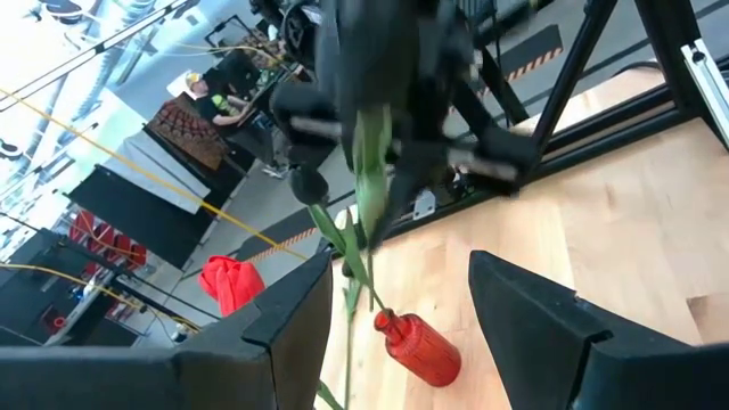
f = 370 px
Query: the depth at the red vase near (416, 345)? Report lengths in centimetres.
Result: 43.0
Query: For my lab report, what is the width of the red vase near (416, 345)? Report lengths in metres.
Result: 0.054
